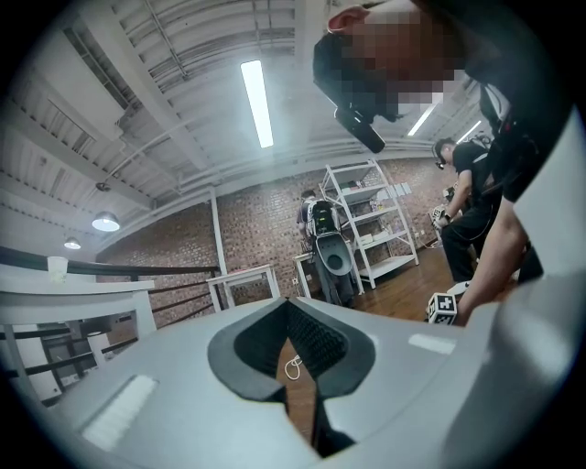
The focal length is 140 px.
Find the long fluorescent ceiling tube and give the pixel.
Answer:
(256,103)

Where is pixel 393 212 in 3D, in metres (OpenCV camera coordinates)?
(2.155, -0.408, 2.472)

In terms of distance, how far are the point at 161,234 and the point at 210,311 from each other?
1.990 meters

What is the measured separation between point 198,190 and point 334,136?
10.010ft

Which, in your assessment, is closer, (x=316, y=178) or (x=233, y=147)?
(x=233, y=147)

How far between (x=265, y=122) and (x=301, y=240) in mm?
1857

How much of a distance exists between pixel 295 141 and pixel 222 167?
1453 millimetres

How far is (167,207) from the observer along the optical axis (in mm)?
2388

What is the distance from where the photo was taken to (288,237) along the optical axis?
7.928 ft

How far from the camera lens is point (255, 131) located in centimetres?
202.1

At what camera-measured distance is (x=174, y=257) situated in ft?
7.582

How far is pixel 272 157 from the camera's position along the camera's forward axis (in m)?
2.358

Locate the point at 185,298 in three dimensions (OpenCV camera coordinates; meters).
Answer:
(-2.009, 1.268, 2.147)

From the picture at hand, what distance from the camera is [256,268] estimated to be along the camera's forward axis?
4.948 feet

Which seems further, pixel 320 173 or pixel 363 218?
pixel 320 173

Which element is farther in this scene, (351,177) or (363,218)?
(351,177)

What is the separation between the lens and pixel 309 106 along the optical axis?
175.3cm

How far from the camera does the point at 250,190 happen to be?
8.481 ft
